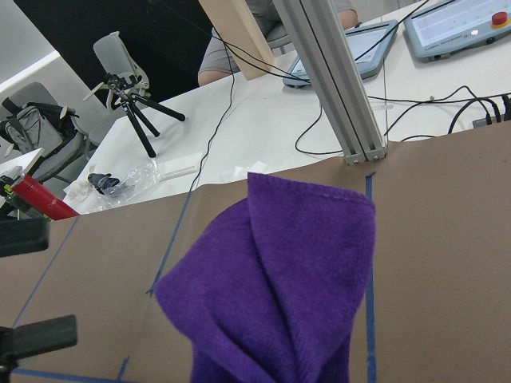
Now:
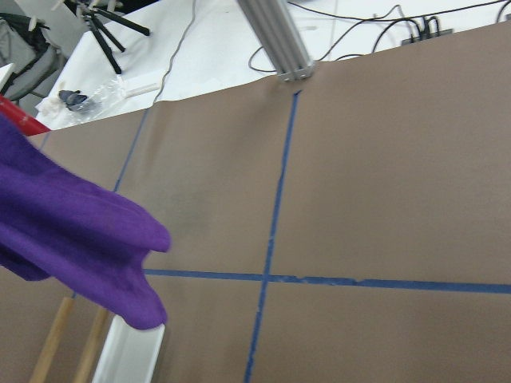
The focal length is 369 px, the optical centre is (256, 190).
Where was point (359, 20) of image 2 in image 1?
[415, 102]
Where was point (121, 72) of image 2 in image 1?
[155, 155]
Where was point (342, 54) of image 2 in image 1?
[405, 136]
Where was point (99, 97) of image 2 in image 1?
[133, 180]
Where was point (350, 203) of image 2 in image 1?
[470, 310]
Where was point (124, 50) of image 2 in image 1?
[158, 135]
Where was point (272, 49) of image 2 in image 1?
[342, 129]
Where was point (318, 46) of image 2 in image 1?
hidden
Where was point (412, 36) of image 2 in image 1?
[488, 116]
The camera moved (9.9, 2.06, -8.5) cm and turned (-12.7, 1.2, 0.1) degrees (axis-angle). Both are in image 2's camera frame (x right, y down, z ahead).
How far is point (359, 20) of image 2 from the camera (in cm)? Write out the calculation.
Same point in image 1: (415, 102)
Lens distortion: small
Corrected for the turn = (415, 102) rotated by (12.7, -1.2, -0.1) degrees = (418, 10)
Shift in x = 418 − 359 = 59 px
Pixels from centre = 418 − 256 = 162 px
Depth = (focal length × move right − pixels from centre × move ahead) / shift = (369 × 9.9 − 162 × (-8.5)) / 59 = (3653.1 − (-1377)) / 59 = 5030.1 / 59 = 85.3 cm
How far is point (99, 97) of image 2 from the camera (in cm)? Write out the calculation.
Same point in image 1: (133, 180)
Lens distortion: small
Corrected for the turn = (133, 180) rotated by (12.7, -1.2, -0.1) degrees = (120, 96)
Shift in x = 120 − 99 = 21 px
Pixels from centre = 120 − 256 = -136 px
Depth = (focal length × move right − pixels from centre × move ahead) / shift = (369 × 9.9 − (-136) × (-8.5)) / 21 = (3653.1 − 1156) / 21 = 2497.1 / 21 = 118.9 cm
